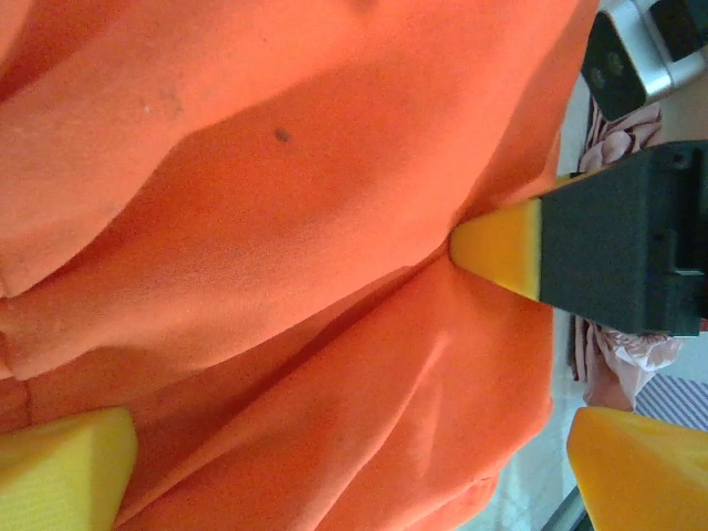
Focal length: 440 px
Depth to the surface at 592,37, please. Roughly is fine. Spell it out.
One hundred seventy-five millimetres
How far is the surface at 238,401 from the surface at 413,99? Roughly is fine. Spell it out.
Ninety-nine millimetres
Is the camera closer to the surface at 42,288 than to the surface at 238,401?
Yes
